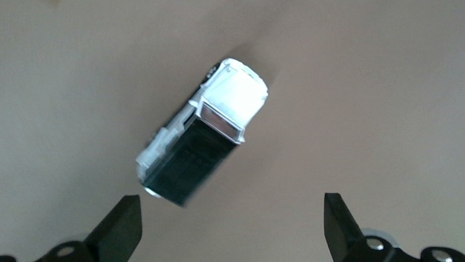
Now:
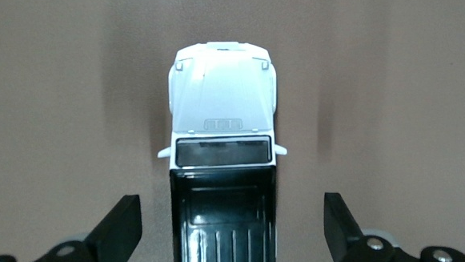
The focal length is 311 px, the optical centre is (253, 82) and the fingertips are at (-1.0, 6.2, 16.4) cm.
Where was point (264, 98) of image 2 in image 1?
[252, 111]
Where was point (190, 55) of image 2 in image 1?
[236, 68]
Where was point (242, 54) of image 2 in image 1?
[257, 85]
